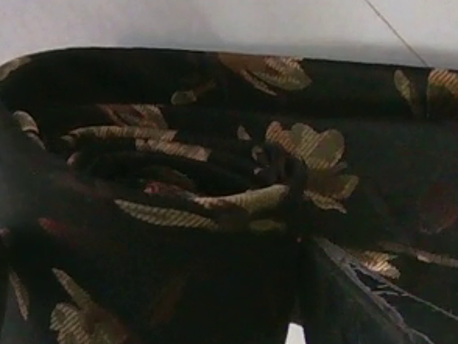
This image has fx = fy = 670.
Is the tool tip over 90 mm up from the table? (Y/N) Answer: N
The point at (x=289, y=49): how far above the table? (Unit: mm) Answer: roughly 0 mm
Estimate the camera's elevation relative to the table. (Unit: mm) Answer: roughly 174 mm
